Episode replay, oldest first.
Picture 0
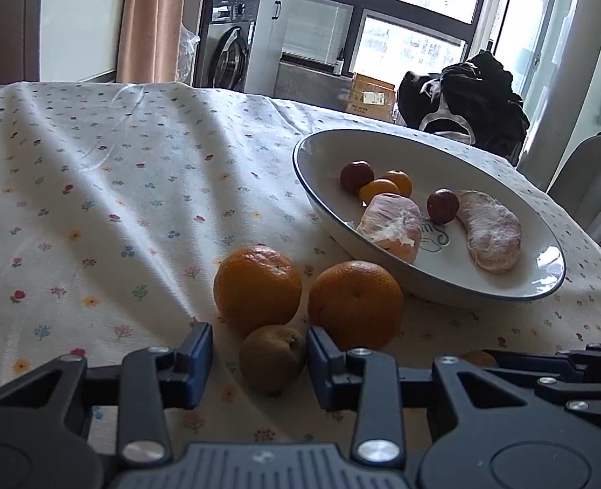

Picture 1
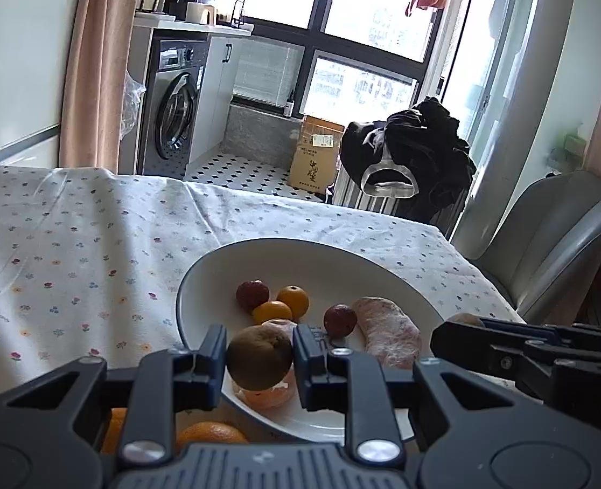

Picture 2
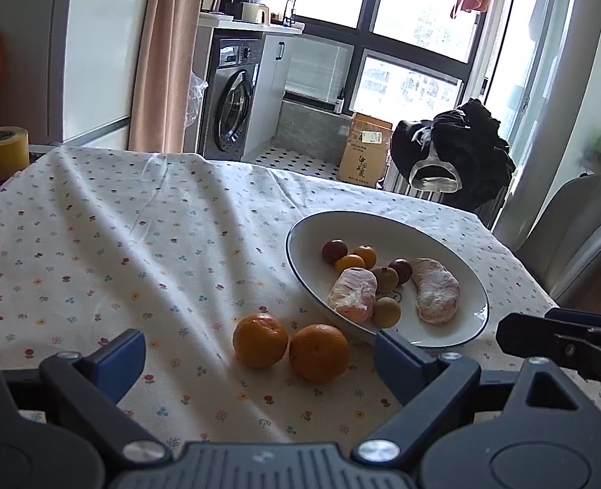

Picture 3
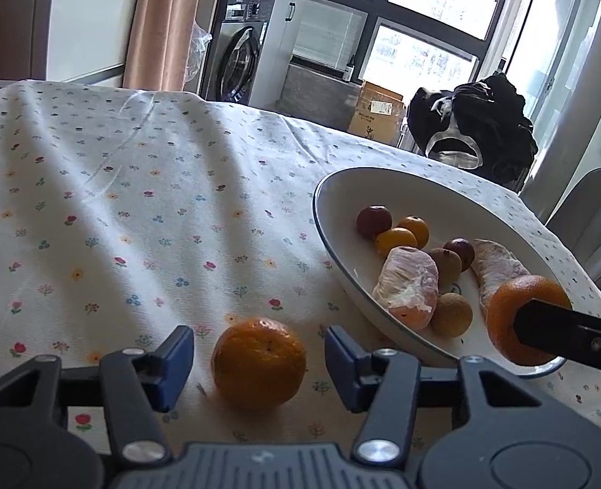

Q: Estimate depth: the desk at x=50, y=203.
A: Roughly 21.2 centimeters.
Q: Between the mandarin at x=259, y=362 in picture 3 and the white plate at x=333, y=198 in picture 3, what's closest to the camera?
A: The mandarin.
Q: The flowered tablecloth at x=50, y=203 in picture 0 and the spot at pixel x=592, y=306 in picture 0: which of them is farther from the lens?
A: The spot at pixel x=592, y=306 in picture 0.
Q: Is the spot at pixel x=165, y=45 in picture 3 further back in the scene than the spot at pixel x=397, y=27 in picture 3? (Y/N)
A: N.
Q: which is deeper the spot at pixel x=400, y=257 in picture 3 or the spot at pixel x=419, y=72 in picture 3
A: The spot at pixel x=419, y=72 in picture 3.
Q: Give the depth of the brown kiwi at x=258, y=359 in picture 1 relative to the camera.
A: Roughly 12.8 centimeters.
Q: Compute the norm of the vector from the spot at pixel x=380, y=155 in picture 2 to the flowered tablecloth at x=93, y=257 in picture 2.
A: Roughly 240.1 centimeters.
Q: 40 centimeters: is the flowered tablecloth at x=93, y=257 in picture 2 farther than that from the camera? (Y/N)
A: N.
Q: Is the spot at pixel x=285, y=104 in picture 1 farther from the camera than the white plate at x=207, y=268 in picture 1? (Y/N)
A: Y.
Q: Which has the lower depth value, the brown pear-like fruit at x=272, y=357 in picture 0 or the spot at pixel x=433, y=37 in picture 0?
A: The brown pear-like fruit at x=272, y=357 in picture 0.
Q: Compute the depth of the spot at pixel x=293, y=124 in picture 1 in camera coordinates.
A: Roughly 270.8 centimeters.
